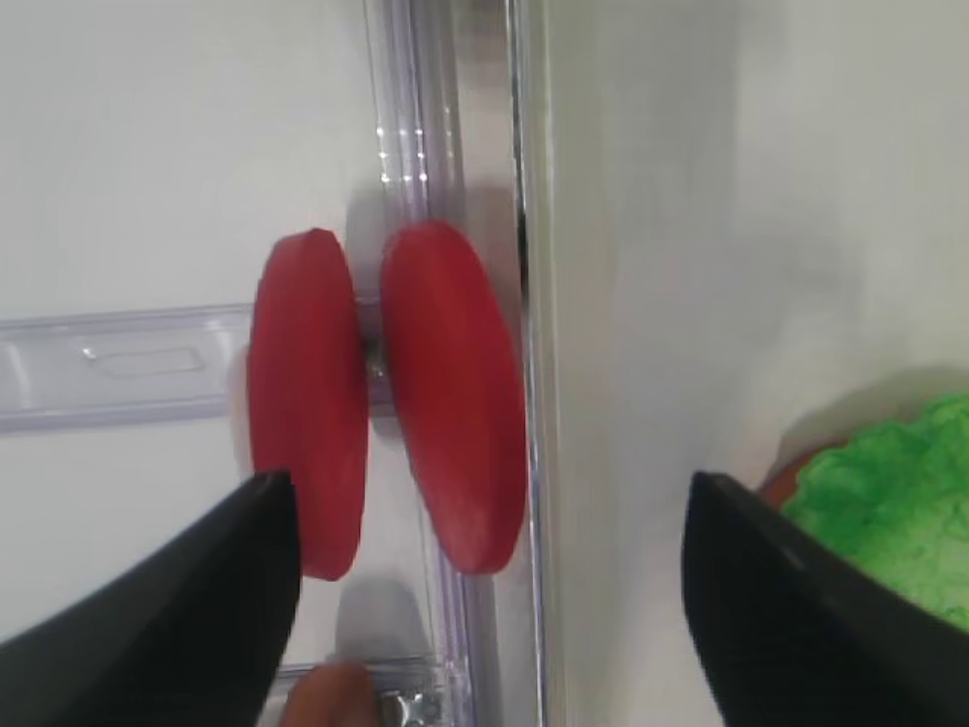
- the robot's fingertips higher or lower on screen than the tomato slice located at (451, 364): lower
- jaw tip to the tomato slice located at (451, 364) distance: 3.4 cm
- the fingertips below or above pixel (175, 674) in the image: above
